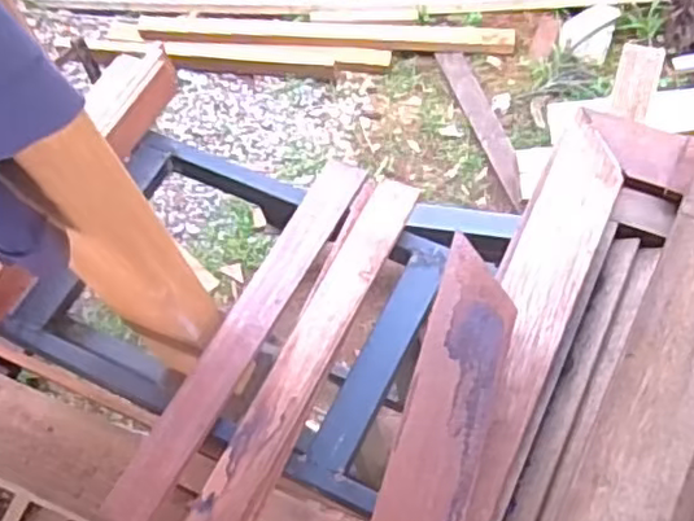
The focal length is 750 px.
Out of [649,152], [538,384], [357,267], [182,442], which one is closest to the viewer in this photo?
[538,384]

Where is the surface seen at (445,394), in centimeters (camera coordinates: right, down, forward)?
(7.5, 10.2, 55.9)

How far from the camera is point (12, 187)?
733mm

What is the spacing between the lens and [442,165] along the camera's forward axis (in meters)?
2.505

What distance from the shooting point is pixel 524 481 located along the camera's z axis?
0.582 meters

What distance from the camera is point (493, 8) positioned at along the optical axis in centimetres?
268.2

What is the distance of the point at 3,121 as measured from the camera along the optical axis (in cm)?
58.0

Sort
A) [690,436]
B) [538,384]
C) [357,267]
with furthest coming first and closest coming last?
1. [357,267]
2. [538,384]
3. [690,436]

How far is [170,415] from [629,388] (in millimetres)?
662

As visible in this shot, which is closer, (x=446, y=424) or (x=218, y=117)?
(x=446, y=424)

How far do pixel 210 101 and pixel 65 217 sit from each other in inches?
79.24

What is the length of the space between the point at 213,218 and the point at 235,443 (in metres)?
1.620

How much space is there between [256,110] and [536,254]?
216.1 centimetres

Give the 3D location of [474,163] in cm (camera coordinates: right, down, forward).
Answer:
(42.3, -31.6, 249.6)

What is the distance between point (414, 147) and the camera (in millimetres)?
2561

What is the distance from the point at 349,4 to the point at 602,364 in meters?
2.379

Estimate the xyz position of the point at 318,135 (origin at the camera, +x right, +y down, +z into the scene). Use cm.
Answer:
(-9.3, -42.4, 264.4)

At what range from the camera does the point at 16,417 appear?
1.450 meters

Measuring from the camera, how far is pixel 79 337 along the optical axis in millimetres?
1694

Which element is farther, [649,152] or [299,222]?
[299,222]

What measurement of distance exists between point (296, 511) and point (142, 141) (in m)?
0.670

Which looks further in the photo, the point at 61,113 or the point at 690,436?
the point at 61,113

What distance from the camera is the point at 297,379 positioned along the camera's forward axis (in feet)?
3.278
